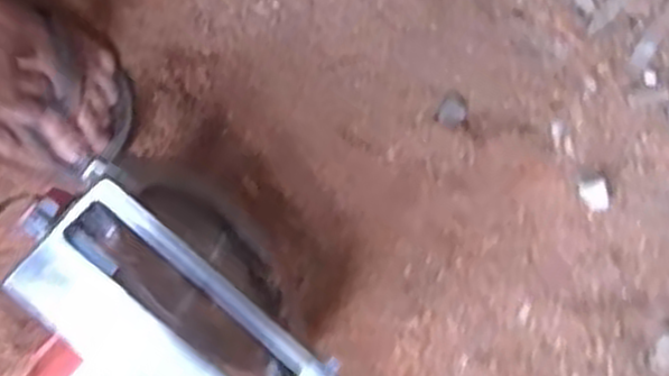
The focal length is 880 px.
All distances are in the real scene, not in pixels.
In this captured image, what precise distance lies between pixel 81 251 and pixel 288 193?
24.5cm

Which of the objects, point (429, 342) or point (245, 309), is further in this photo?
point (429, 342)

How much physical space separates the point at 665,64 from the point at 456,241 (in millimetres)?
273

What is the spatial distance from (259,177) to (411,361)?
0.712 feet

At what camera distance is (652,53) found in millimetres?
883

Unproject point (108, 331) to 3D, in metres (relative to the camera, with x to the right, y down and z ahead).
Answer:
(-0.172, 0.108, 0.669)

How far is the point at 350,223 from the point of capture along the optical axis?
0.839 meters

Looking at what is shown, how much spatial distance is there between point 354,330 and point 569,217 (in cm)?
22.8

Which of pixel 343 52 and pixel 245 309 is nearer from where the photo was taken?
pixel 245 309

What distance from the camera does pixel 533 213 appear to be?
0.850 meters

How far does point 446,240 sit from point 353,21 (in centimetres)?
23.3

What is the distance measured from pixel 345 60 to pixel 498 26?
15.4 cm

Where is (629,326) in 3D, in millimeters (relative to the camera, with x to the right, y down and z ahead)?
(264, 122, 841)

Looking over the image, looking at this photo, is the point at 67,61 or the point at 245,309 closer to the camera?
the point at 245,309

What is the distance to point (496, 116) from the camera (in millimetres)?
865

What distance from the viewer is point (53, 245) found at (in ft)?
2.106

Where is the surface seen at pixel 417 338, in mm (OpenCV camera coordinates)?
(73, 133, 819)

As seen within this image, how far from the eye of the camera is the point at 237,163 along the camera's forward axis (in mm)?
849

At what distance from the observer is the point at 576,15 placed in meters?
0.882

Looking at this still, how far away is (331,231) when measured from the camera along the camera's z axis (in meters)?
0.835

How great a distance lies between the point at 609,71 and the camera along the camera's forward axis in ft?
2.883
